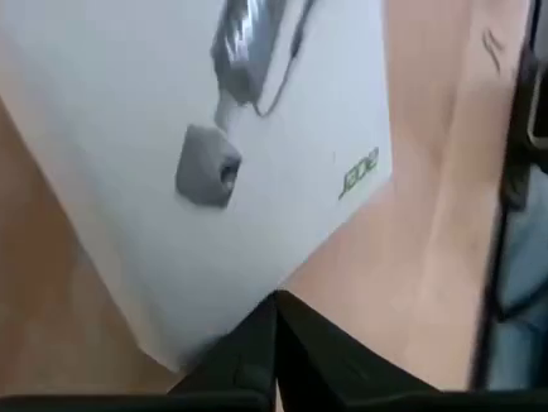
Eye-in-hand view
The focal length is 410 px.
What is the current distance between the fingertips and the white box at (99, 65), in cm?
7.0 cm
